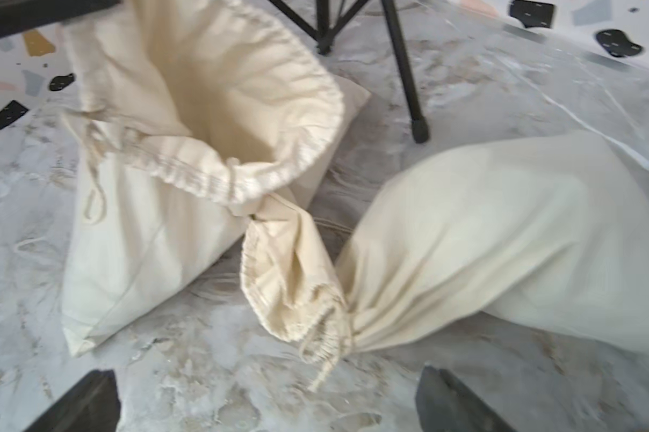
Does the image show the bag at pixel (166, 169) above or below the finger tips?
Above.
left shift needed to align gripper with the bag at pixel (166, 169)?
Yes.
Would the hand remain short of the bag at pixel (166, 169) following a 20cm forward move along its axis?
No.
